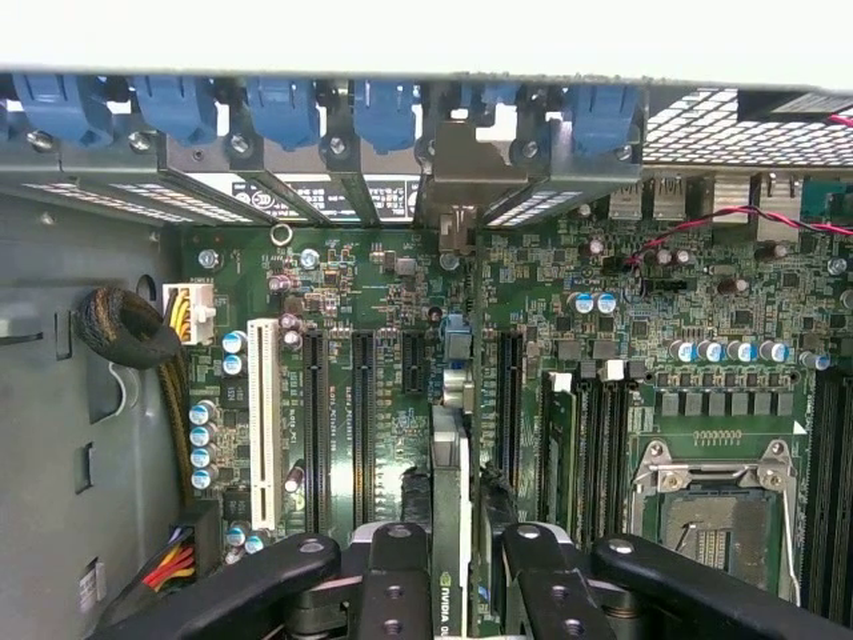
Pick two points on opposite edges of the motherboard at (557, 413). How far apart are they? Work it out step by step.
True size: about 27.1 cm
Endpoints: (193, 442), (815, 394)
Apparent size = sqrt((815 - 193)^2 + (442 - 394)^2) = 624 px
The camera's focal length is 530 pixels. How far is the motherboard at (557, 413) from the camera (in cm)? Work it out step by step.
Distance = focal length * true size / apparent size = 530 * 27.1 / 624 = 23.0 cm
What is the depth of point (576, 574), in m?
0.091
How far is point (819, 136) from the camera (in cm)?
14.8
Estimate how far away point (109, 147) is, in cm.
10.7
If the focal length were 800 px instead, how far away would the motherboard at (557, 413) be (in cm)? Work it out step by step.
Distance = focal length * true size / apparent size = 800 * 27.1 / 624 = 34.7 cm
